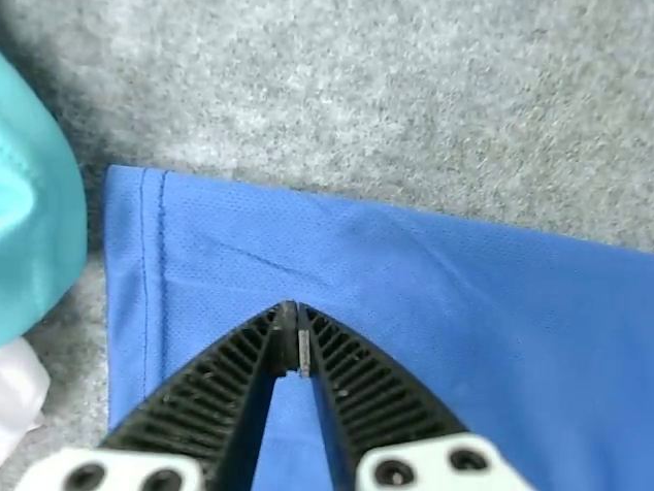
- depth of the spot at [292, 382] (centimeters): 16.7
- greater camera distance (the spot at [82, 58], the spot at [484, 455]): spot at [82, 58]
- the spot at [99, 413] or the spot at [384, 233] nearer camera: spot at [384, 233]
- nearer item, the spot at [461, 454] vs the spot at [265, 178]: spot at [461, 454]
- straight-line distance the spot at [461, 454] to the spot at [384, 233] (centimeters): 8.7
